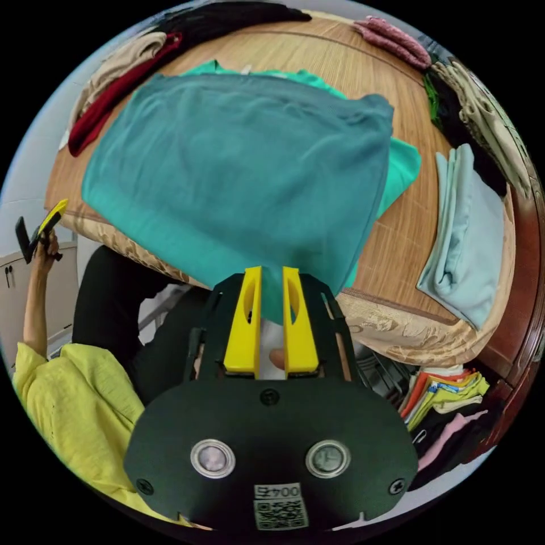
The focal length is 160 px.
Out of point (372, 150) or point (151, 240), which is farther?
point (151, 240)

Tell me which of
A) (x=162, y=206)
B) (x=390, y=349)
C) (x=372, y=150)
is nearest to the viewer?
(x=372, y=150)

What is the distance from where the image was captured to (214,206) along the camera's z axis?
10.02 inches

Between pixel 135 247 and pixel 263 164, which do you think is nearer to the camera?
pixel 263 164

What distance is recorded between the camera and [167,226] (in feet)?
0.873

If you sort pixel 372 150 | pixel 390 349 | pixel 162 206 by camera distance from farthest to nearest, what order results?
pixel 390 349 → pixel 162 206 → pixel 372 150

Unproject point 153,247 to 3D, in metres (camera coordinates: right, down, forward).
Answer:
(-0.247, -0.059, 0.273)

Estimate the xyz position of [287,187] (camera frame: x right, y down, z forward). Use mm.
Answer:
(26, -143, 234)

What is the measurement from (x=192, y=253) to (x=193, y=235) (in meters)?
0.034

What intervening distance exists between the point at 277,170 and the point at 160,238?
25.8 cm

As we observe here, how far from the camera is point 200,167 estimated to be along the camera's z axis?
0.777ft

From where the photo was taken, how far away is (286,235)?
250 millimetres

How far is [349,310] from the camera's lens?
0.296 metres

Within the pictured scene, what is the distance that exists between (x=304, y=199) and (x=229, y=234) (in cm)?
14.0

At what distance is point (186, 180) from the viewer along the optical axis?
24.7 cm

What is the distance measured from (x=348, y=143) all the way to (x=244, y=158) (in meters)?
0.180

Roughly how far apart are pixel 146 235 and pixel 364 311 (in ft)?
1.615

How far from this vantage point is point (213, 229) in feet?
0.864

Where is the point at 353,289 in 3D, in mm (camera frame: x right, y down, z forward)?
(162, 28, 287)

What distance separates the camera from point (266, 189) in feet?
0.782

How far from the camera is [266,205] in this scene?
24.6 centimetres

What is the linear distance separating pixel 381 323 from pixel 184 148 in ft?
1.859
